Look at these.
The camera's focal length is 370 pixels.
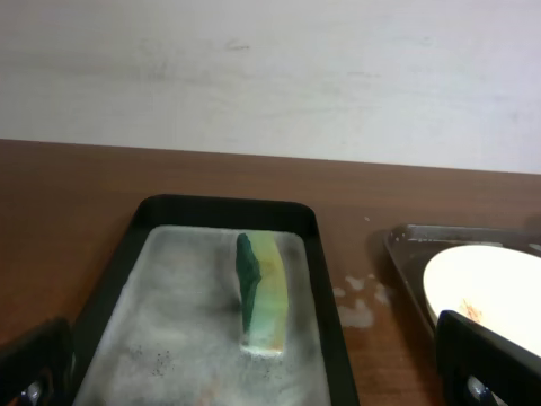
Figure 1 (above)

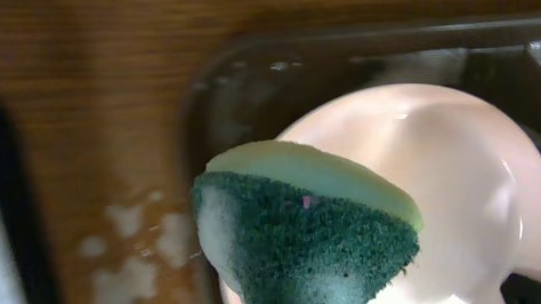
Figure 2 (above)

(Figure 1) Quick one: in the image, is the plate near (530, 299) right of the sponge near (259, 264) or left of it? Right.
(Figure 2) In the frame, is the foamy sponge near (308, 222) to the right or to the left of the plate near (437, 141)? Left.
